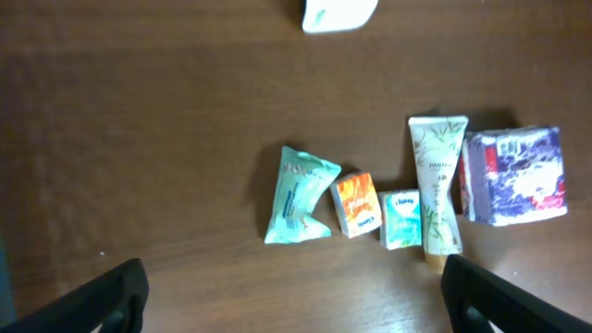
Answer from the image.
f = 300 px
Operator: To approach the orange packet at x=354, y=194 from the side facing the purple pack, do I come in from the right or left, in the camera view?
Robot: right
Operator: If the wrist camera rolled 180 degrees about its lens axis, on which side of the purple pack would the orange packet at x=354, y=194 appear, left or right?
Robot: right
